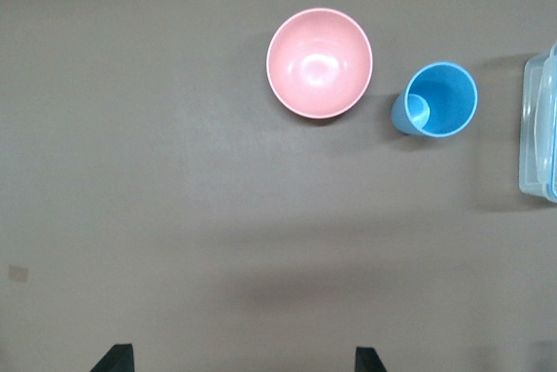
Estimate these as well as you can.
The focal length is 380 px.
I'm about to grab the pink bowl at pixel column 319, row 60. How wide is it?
13.5 cm
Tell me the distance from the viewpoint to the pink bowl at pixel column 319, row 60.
51.4 cm
